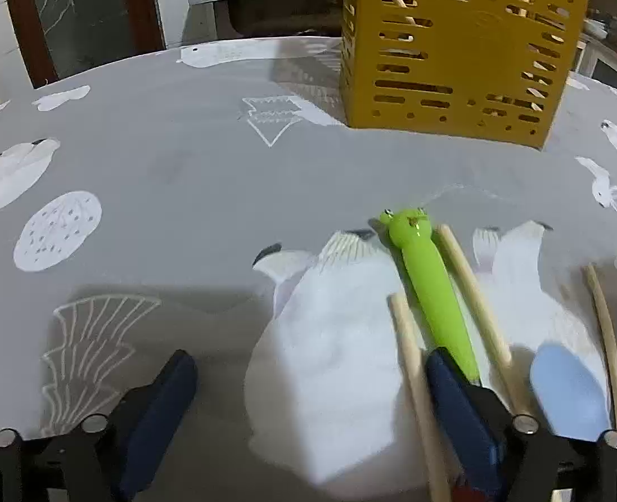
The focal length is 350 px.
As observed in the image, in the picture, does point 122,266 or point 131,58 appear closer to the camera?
point 122,266

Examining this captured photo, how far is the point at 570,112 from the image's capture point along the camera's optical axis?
255mm

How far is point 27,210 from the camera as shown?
16.7cm

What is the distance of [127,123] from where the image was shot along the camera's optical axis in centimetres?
22.1

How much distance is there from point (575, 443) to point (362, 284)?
0.10 m

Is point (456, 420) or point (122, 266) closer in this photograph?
point (456, 420)

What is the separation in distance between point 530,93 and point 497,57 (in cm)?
3.9

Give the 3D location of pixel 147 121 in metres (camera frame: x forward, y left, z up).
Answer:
(0.220, 0.116, 0.094)

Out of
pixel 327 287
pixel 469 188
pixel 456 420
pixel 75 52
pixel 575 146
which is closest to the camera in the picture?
pixel 456 420

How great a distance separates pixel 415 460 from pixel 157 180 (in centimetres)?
17.9

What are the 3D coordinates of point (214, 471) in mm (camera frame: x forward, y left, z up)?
(90, 29, -68)

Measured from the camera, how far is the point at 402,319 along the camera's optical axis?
12.5 cm

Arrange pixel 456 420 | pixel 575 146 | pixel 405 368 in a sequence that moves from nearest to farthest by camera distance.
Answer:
1. pixel 456 420
2. pixel 405 368
3. pixel 575 146

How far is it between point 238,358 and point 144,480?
5.7 centimetres

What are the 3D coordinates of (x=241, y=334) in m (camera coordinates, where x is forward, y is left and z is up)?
(0.122, 0.024, -0.030)

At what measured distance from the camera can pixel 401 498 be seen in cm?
8.4

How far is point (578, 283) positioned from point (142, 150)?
0.851 feet

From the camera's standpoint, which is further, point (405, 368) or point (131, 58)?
point (131, 58)

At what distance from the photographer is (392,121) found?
0.674ft

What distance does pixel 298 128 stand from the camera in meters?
0.21

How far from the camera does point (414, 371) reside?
0.365ft

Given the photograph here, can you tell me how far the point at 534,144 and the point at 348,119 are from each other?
0.14 m

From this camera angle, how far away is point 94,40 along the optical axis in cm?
106.4
